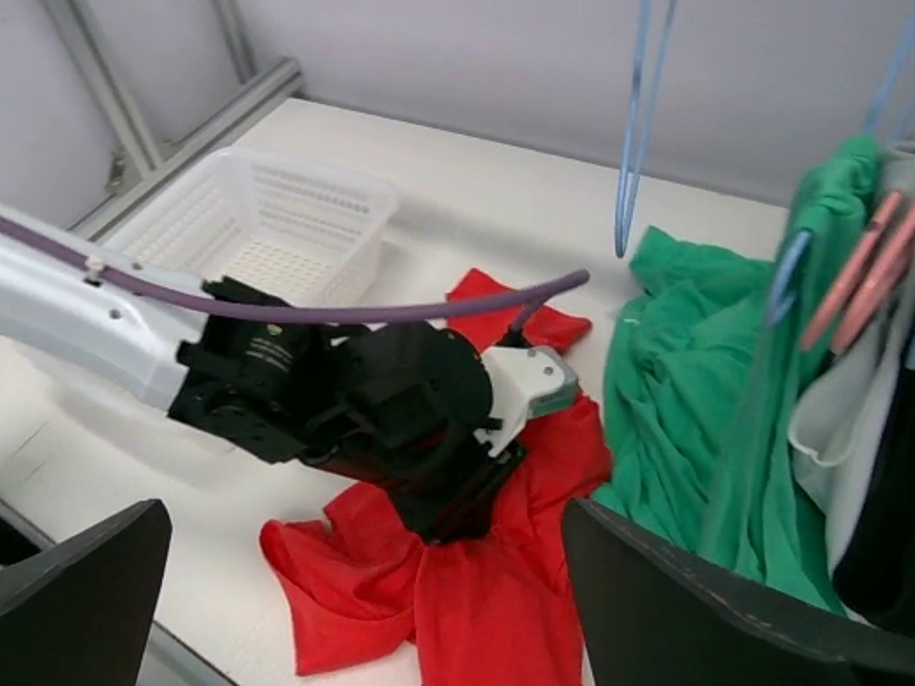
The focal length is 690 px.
As viewed by the camera, the red cloth seen at x=485, y=603 sits, relative to the gripper fingers, on the right.
Vertical direction in the photo, the red cloth seen at x=485, y=603 to the grey cotton garment seen at x=838, y=418: up.
Best lateral move for the gripper to clear the grey cotton garment seen at x=838, y=418: left.
